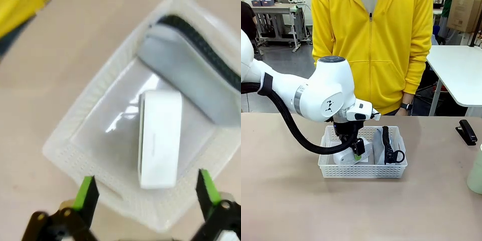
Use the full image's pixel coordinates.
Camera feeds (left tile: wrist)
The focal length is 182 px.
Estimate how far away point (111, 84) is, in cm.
28.9
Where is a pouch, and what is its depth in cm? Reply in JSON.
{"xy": [192, 85], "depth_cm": 25.2}
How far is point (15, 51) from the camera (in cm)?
27.7
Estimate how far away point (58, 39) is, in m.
0.280
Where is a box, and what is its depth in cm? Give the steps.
Location: (159, 138)
Edges: (159, 188), (160, 90)
Apparent size = sqrt((160 - 159)^2 + (188 - 90)^2) = 98 px
Actual size: about 13.9 cm
Distance from the camera = focal length * actual size / apparent size = 182 * 13.9 / 98 = 25.8 cm
